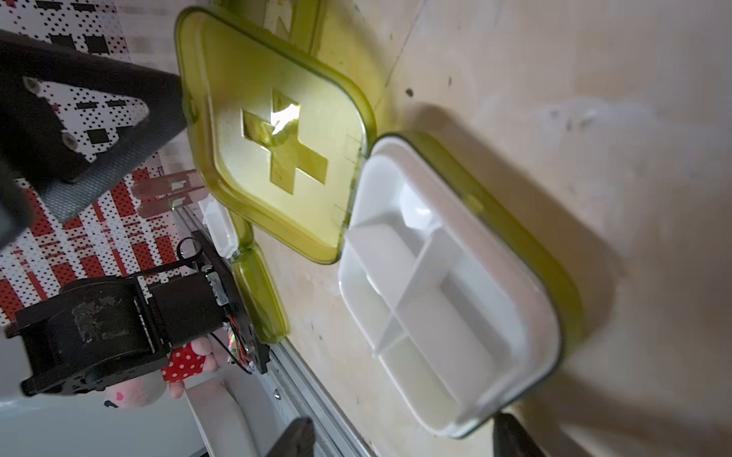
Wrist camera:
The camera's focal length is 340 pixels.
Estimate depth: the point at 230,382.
66.8 centimeters.

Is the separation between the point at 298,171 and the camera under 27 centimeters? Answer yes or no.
Yes.

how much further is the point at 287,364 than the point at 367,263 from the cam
18.8 centimeters.

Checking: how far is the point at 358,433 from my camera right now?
20.4 centimeters.

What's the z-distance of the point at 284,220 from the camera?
14.7 centimeters.

